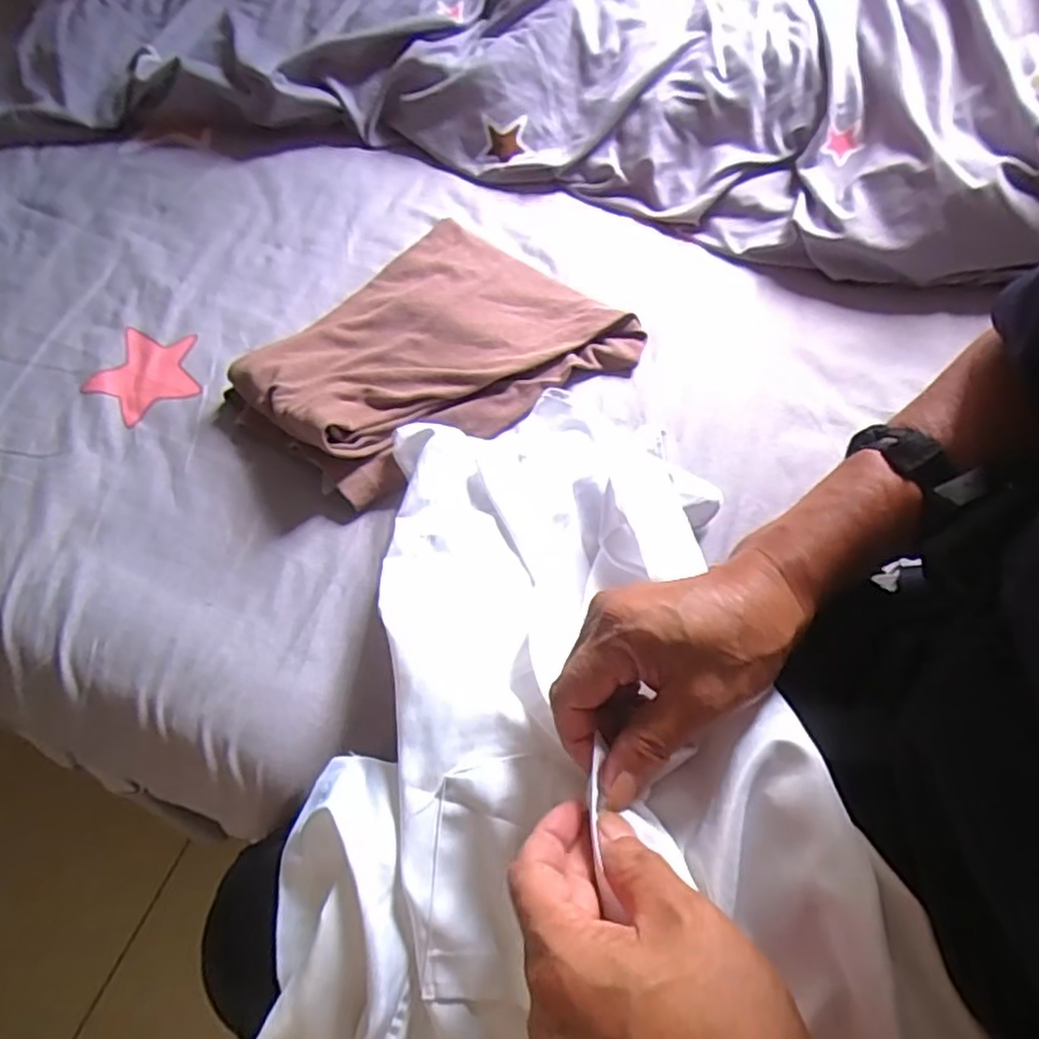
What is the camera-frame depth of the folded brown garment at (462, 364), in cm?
62.0
